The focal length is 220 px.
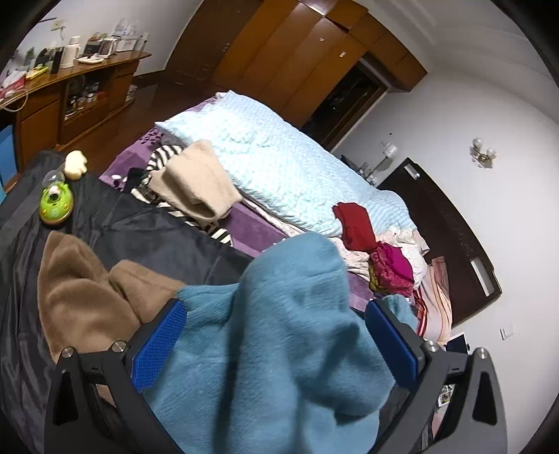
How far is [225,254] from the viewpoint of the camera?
0.35 metres

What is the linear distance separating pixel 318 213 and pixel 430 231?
1228mm

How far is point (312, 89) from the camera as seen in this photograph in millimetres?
2410

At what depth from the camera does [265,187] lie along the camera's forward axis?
84.4 centimetres

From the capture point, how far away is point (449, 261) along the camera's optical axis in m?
1.23

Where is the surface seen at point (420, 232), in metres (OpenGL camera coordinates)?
(1.285, 0.050, -1.581)

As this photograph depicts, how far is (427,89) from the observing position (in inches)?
74.39

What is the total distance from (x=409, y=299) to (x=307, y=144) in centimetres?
135.1

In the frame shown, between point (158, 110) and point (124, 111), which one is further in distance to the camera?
point (158, 110)

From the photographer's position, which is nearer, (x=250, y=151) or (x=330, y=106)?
(x=250, y=151)

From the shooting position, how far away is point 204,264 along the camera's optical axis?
323 millimetres

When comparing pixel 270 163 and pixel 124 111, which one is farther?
pixel 124 111

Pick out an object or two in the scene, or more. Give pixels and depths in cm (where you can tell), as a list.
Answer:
- green toy (56, 204)
- beige garment (196, 185): 55.9 cm
- light blue quilt (280, 164): 105.4 cm
- brown fleece garment (87, 293)
- teal-blue knit sweater (280, 342)
- dark headboard (451, 227): 130.7 cm

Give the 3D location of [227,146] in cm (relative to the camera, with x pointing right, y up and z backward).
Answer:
(-20.5, 39.1, -84.5)

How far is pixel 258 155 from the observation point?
3.233 ft

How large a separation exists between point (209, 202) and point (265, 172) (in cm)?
41.3

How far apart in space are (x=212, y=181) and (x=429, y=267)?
160.4 cm

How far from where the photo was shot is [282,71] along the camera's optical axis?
2.22m
